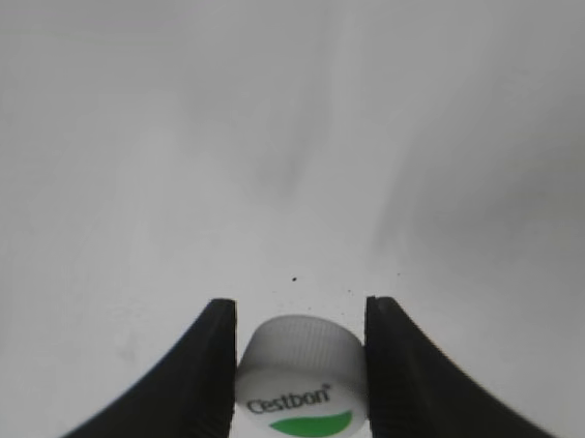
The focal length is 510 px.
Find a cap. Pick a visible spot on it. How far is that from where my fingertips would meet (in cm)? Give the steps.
Where the fingertips would meet: at (303, 335), depth ≈ 12.1 cm
Cap: at (302, 378), depth ≈ 10.2 cm
Forward = object depth - fingertip depth = 10.2 - 12.1 = -1.9 cm
Right of the fingertips ≈ 0.0 cm
Down from the fingertips ≈ 0.4 cm
Straight-line distance = sqrt(forward^2 + right^2 + down^2) = sqrt((-1.9)^2 + 0.0^2 + 0.4^2) = 1.9 cm
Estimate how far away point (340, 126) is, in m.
0.152
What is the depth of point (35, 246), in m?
0.170
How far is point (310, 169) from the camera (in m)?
0.156
